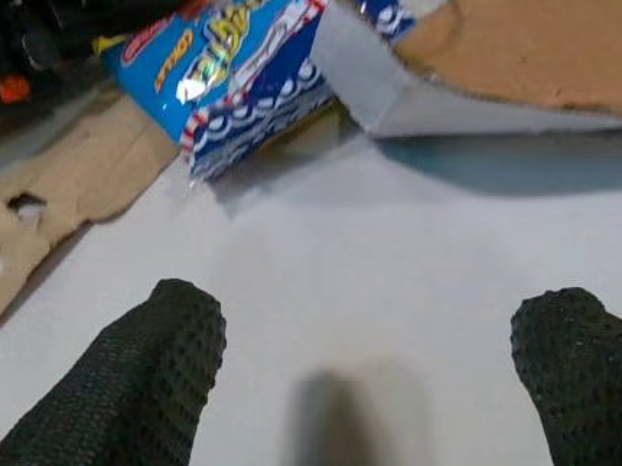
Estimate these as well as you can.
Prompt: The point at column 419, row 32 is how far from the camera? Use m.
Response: Roughly 0.238 meters

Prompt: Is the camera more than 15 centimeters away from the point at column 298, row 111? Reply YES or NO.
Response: YES

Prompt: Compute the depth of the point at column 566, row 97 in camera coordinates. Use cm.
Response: Roughly 19.0 centimeters

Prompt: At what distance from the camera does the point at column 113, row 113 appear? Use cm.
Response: Roughly 26.0 centimeters

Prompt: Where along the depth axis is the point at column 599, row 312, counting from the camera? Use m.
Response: Roughly 0.084 meters

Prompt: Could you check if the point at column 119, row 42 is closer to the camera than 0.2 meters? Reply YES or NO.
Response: NO

